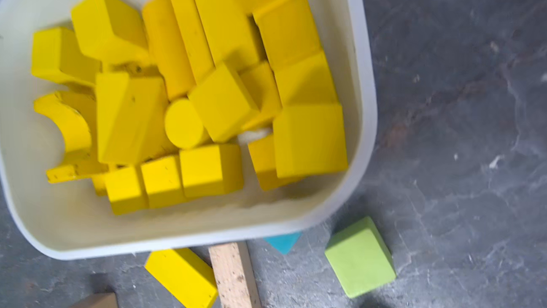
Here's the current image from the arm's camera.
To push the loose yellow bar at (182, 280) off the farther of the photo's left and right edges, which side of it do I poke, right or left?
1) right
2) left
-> 2)
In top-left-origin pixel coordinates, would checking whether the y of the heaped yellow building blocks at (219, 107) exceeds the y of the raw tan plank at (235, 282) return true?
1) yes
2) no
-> 2)
